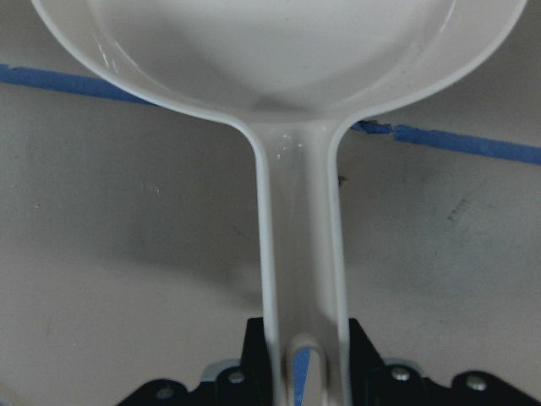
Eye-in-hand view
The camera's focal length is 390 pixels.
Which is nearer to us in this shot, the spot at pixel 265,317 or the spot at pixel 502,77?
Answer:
The spot at pixel 265,317 is nearer the lens.
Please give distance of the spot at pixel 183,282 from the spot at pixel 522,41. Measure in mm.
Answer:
Just about 236 millimetres.
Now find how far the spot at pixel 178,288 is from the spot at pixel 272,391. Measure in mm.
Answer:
Approximately 120 millimetres.
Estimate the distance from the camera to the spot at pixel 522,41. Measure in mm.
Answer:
The spot at pixel 522,41 sits about 218 millimetres away.
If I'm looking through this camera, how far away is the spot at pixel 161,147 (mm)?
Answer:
The camera is 220 millimetres from the spot at pixel 161,147.
